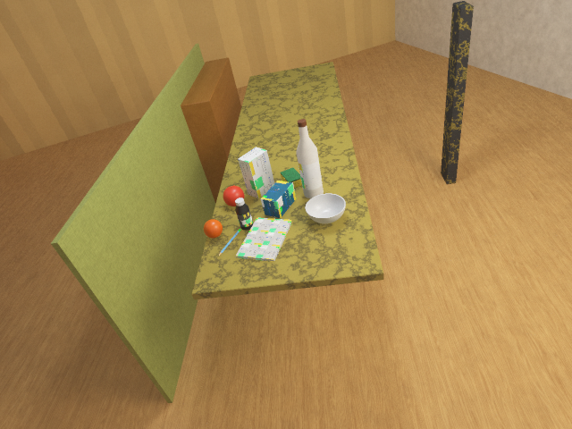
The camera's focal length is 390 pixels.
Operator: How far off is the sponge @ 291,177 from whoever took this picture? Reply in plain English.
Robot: Somewhere near 157 cm.
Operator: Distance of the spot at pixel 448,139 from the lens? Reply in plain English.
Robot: It's about 227 cm away.
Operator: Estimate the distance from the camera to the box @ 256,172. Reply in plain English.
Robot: It's 150 cm away.
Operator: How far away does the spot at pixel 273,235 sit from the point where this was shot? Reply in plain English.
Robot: 135 cm or so.
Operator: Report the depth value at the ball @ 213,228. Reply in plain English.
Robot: Roughly 137 cm from the viewpoint.
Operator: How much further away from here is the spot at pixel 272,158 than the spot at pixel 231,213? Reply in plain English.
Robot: The spot at pixel 272,158 sits 28 cm further back.
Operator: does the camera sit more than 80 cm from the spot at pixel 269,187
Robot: Yes.
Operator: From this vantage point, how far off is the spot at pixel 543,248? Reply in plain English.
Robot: About 190 cm.
